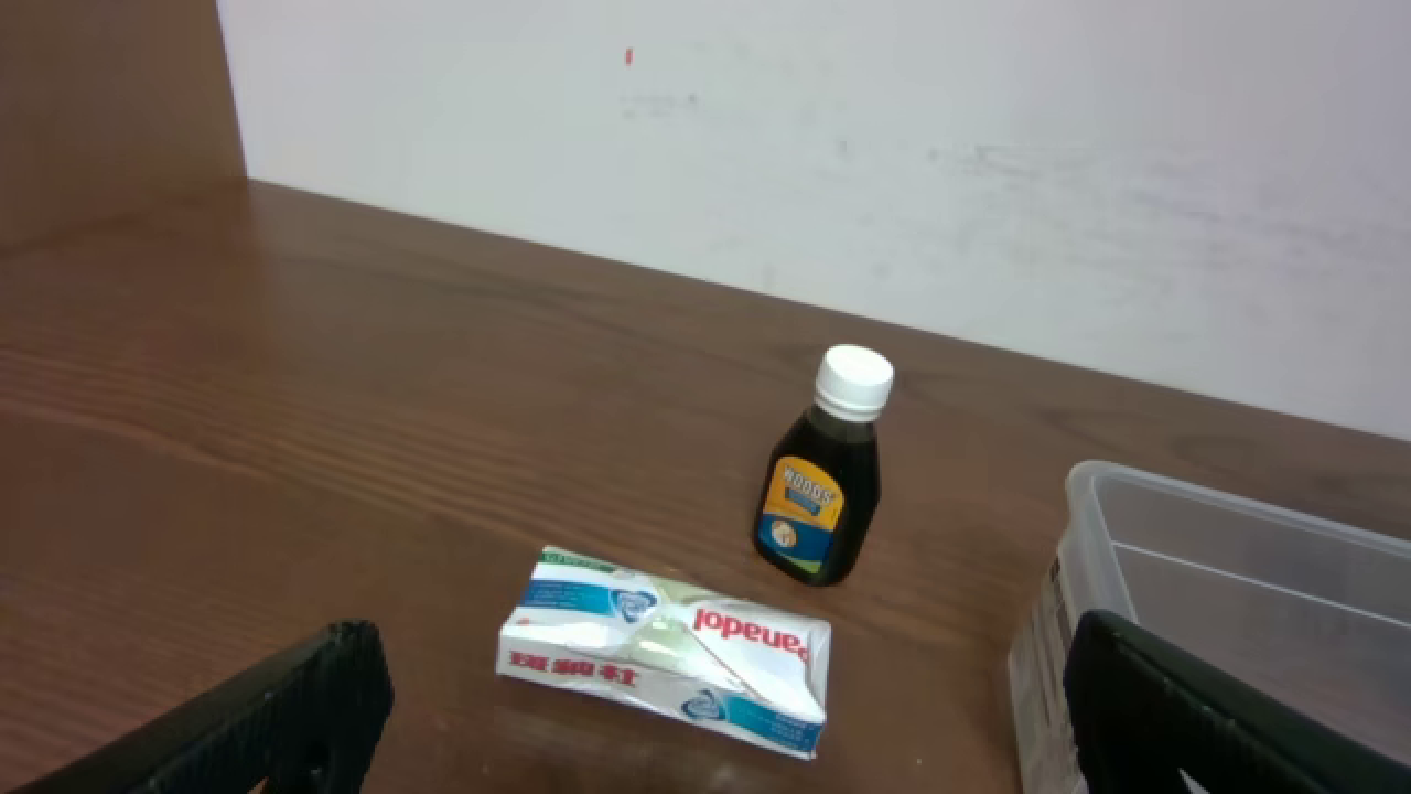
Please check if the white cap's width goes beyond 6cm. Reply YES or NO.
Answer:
NO
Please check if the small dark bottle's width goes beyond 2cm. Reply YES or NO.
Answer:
YES
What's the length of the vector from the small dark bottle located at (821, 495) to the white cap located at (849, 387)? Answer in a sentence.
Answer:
My estimate is 5.3cm.
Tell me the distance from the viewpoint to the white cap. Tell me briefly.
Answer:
Somewhere near 29.0cm.
